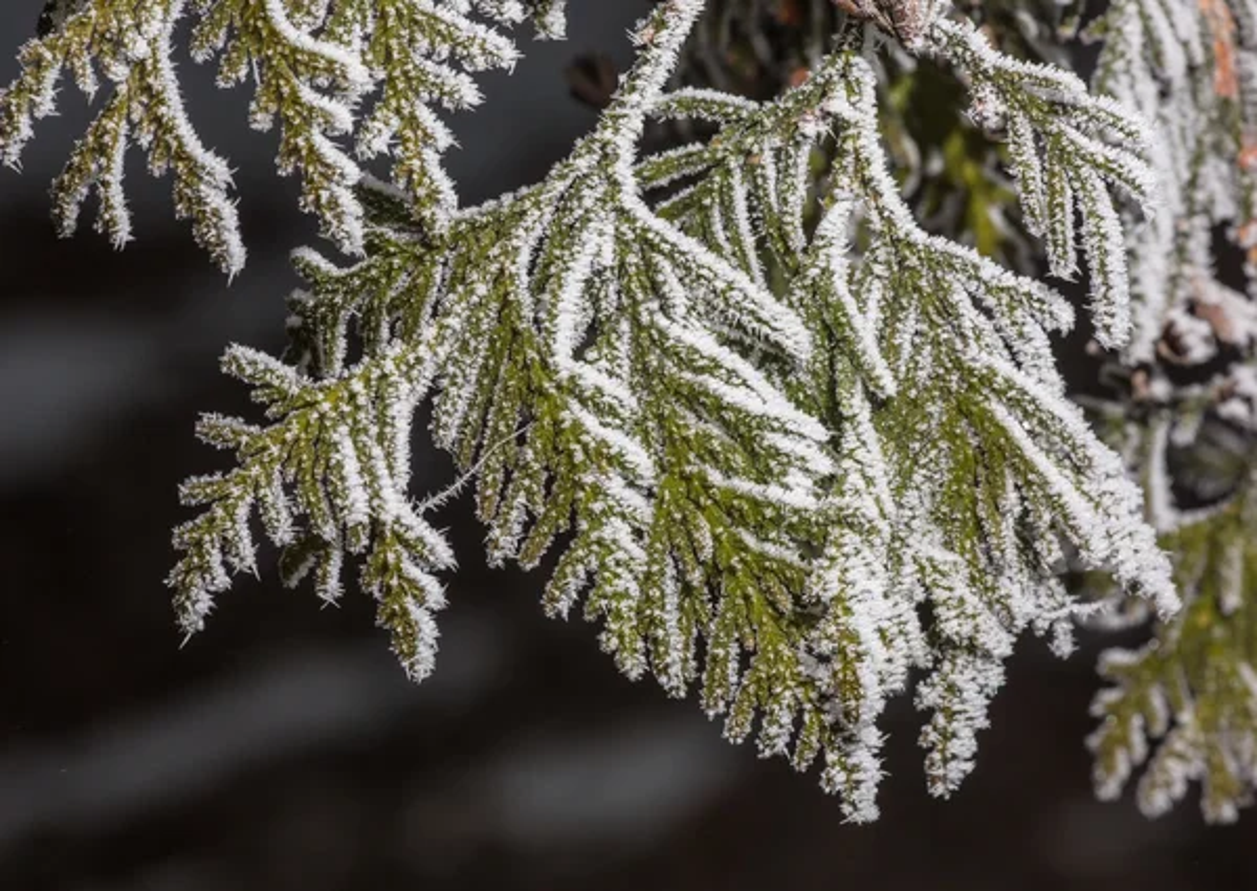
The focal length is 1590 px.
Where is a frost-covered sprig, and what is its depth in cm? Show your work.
Pixel: (910, 418)
Endpoints: (790, 97), (966, 770)
Apparent size = sqrt((966 - 790)^2 + (770 - 97)^2) = 696 px
Physical size ≈ 10.0 cm
Depth = focal length * physical size / apparent size = 1590 * 10.0 / 696 = 22.8 cm
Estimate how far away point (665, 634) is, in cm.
21.4
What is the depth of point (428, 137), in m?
0.213
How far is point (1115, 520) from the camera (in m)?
0.224
